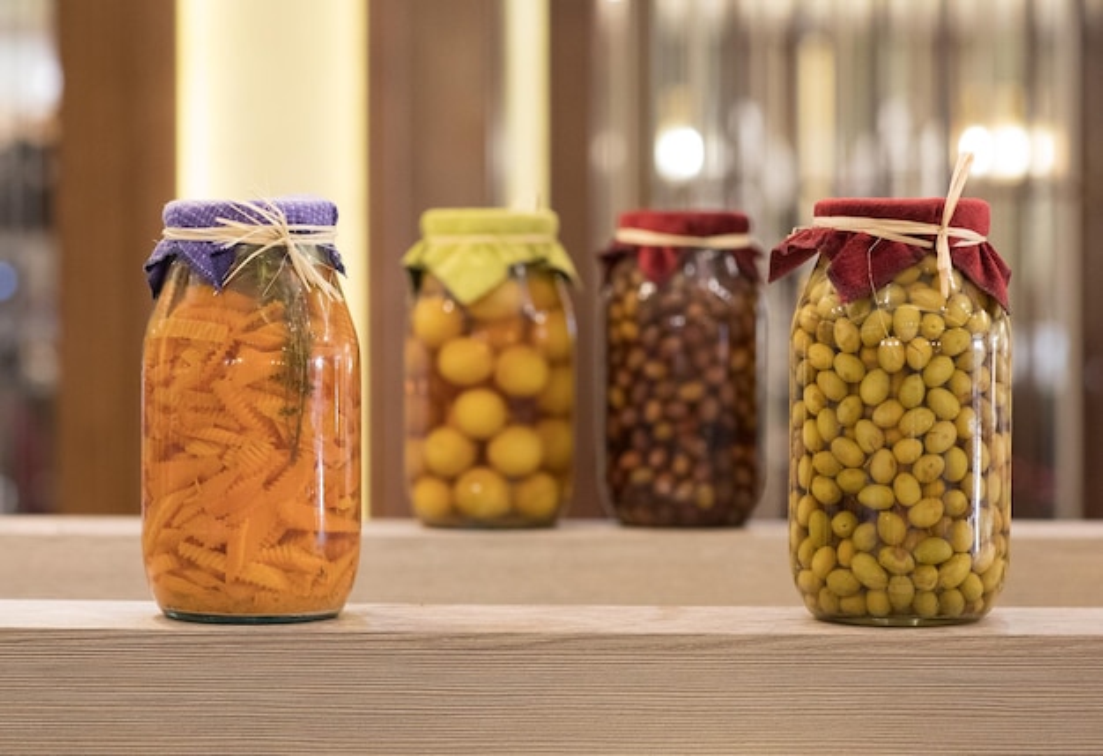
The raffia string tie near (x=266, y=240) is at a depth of 1.23 meters.
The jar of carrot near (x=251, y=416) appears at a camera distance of 1.21 meters.
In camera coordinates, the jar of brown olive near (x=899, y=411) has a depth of 1.21 meters.
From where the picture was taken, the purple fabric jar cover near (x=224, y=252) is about 1.24 meters away.
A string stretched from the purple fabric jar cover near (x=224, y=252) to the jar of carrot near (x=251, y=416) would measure 0.08 meters.
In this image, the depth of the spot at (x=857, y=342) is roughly 1.22 meters.
